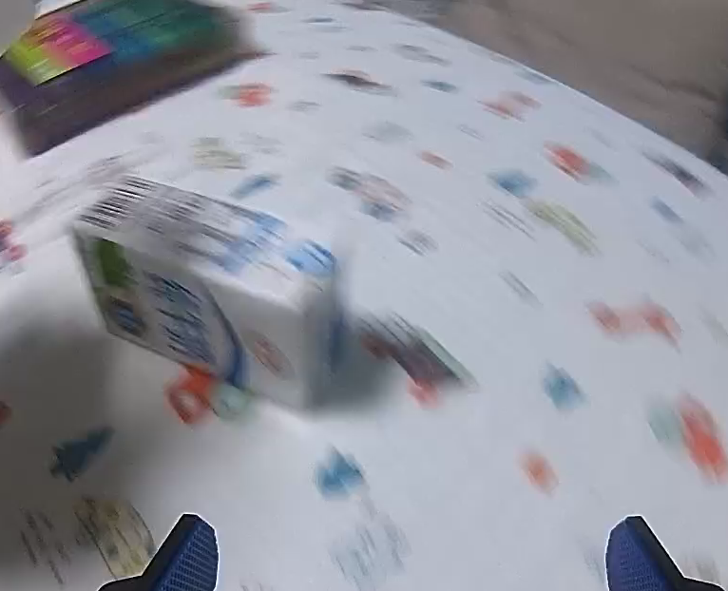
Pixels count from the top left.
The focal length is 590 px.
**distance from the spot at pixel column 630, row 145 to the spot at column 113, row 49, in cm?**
40.1 cm

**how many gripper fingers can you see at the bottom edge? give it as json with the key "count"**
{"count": 2}

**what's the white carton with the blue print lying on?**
it's lying on a white cloth with a colourful printed pattern.

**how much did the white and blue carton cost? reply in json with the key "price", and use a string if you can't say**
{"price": "can't tell from the photo"}

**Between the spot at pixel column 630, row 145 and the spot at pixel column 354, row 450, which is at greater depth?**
The spot at pixel column 630, row 145

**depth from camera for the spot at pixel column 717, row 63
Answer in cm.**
85.3 cm

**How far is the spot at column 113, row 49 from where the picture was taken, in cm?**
38.9 cm

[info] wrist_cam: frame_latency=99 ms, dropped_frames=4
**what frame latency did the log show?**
the log showed a frame latency of 99 ms.

